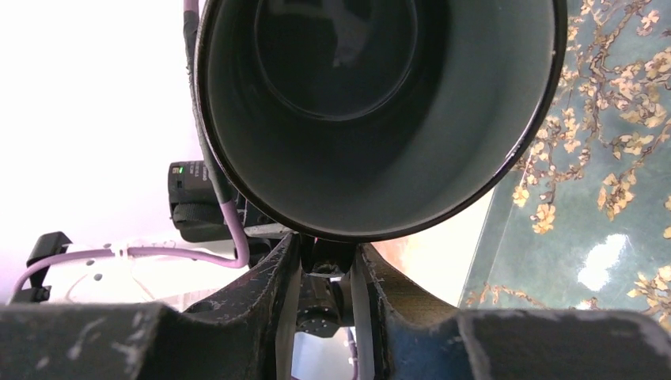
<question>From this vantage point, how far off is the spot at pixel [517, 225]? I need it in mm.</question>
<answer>300 millimeters</answer>
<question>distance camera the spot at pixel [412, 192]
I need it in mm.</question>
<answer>113 millimeters</answer>
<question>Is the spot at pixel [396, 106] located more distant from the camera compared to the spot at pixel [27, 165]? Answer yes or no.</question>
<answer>no</answer>
